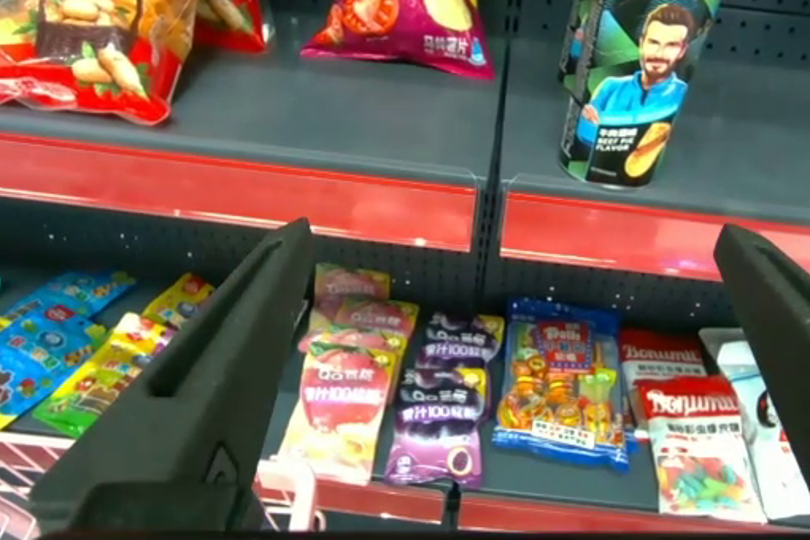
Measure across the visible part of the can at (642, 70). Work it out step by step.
Physical size ≈ 6.2 cm
Edge pixels: (581, 52), (688, 84)
Size in pixels = √((688 − 581)² + (84 − 52)²) = 112 px
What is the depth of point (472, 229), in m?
0.313
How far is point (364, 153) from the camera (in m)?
0.323
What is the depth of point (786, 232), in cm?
30.8
